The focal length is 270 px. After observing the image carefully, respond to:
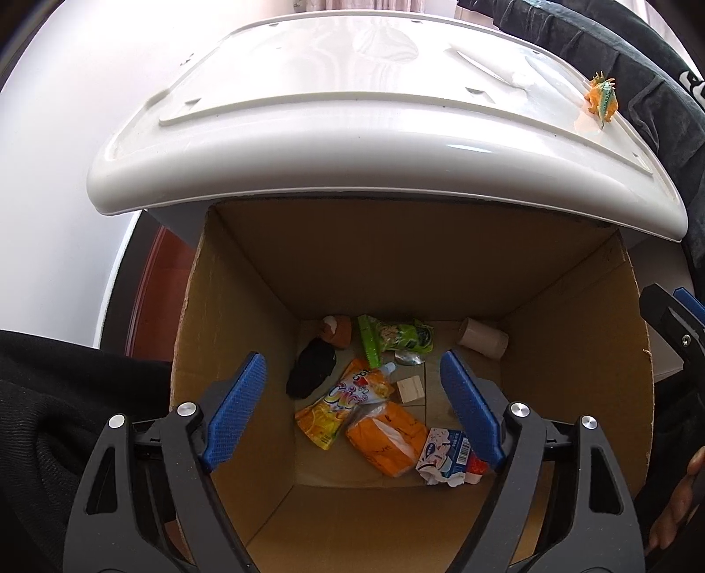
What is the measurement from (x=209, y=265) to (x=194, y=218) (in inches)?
2.04

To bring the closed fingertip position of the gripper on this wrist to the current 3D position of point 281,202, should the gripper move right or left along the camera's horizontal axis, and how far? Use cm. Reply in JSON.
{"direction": "left", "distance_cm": 4.6}

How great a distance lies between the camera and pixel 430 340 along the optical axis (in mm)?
393

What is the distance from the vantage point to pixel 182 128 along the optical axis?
138mm

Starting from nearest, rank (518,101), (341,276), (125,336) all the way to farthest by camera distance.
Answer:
(518,101) → (341,276) → (125,336)

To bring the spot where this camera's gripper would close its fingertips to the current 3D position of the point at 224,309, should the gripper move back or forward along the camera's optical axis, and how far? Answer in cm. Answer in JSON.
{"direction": "forward", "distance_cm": 6.0}

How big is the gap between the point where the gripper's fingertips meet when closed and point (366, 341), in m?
0.263

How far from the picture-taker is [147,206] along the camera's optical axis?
13.1 centimetres

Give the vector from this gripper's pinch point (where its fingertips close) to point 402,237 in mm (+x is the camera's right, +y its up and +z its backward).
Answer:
(35, 71, -65)

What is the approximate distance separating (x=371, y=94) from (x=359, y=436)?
383mm

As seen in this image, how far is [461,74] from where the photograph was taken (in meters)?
0.166

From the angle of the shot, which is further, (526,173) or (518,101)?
(518,101)

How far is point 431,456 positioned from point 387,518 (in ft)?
0.355

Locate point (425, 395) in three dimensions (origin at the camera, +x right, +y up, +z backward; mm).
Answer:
(109, -166, -384)

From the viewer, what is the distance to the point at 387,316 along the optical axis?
0.395 meters

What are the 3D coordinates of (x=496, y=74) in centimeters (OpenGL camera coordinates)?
(13.8, 20.6, -17.4)

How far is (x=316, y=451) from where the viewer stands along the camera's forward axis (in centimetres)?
35.9

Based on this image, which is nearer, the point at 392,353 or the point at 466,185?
the point at 466,185

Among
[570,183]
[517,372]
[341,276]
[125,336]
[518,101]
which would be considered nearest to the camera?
[570,183]

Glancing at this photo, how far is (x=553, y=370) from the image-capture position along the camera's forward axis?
0.854 ft

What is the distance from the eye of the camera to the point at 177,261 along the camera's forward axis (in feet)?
1.669

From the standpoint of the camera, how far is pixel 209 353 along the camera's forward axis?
0.164m

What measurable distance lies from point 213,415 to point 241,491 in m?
0.189

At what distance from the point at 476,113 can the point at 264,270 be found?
0.233 metres

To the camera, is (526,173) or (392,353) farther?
(392,353)

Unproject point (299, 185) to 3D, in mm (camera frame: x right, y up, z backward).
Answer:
(-27, 50, -125)

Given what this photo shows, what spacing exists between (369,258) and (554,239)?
0.543 ft
